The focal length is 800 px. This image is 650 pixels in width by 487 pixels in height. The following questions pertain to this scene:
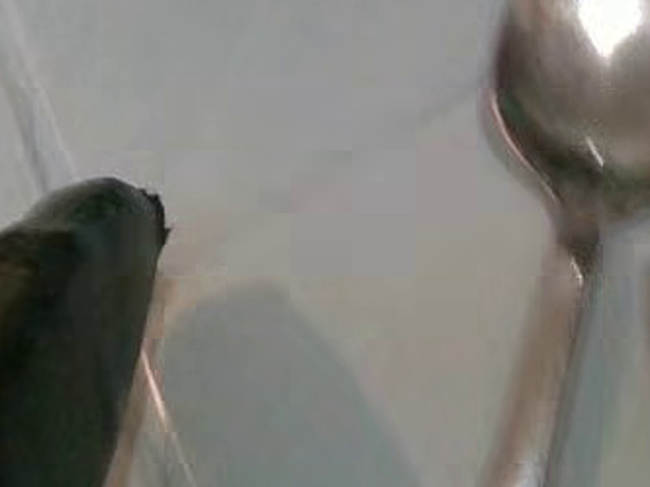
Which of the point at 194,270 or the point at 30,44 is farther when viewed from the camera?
the point at 30,44

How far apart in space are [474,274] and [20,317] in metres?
0.062

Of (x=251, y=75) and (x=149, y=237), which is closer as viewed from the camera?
(x=149, y=237)

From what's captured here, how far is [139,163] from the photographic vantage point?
0.418 ft

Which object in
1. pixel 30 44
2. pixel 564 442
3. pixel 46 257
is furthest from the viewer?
pixel 30 44

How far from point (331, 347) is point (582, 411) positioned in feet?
0.106

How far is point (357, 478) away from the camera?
9.6 centimetres

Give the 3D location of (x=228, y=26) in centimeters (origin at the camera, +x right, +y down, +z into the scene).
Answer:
(-1.8, -4.0, 14.5)

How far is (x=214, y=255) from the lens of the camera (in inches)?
4.58

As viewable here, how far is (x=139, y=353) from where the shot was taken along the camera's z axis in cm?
10.3

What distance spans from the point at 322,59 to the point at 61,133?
0.046 metres

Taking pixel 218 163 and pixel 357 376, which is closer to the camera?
pixel 357 376

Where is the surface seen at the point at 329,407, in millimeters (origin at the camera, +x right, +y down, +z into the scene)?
(1, 20, 101)

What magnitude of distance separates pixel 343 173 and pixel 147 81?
41 millimetres

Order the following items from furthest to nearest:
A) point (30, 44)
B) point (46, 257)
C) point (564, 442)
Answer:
1. point (30, 44)
2. point (564, 442)
3. point (46, 257)

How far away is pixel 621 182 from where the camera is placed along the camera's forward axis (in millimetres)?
113

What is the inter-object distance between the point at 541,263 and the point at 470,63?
4.2cm

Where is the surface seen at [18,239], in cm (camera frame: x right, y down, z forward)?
(-3.0, -0.1, 7.9)

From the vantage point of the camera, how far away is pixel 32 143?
0.131 meters

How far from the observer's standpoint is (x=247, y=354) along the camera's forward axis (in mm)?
107

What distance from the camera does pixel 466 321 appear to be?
0.349 feet

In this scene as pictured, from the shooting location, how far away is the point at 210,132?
130 millimetres

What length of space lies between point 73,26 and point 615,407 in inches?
4.51
